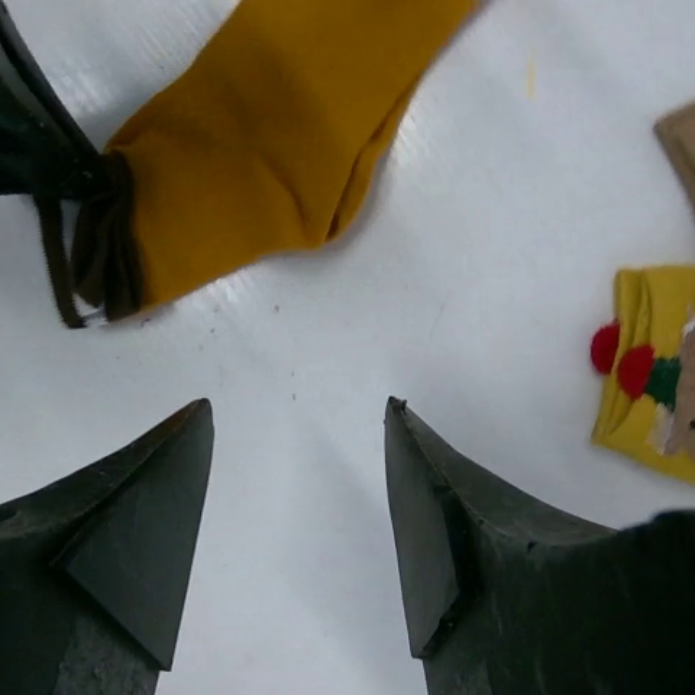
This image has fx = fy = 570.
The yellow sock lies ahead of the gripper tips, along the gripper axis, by 41 mm.
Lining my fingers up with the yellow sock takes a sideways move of 141 mm to the right.
